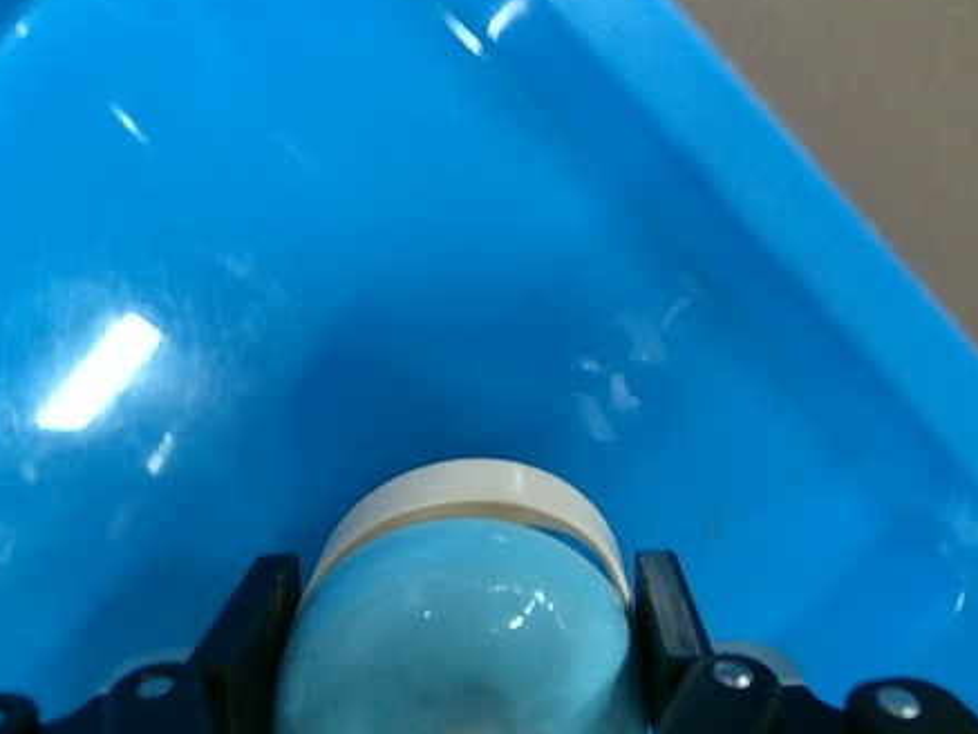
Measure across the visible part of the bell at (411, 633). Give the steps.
Physical size ≈ 5.2 cm
Opposite edges: (292, 633), (632, 633)
Apparent size = 632 - 292 = 340 px
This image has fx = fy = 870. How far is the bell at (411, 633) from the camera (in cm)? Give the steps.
Depth = focal length * physical size / apparent size = 870 * 5.2 / 340 = 13.3 cm
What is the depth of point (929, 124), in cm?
16.7
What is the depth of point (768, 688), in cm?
10.9
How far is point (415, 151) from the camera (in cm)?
16.1
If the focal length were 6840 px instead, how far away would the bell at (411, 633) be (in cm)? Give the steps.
Depth = focal length * physical size / apparent size = 6840 * 5.2 / 340 = 104.6 cm
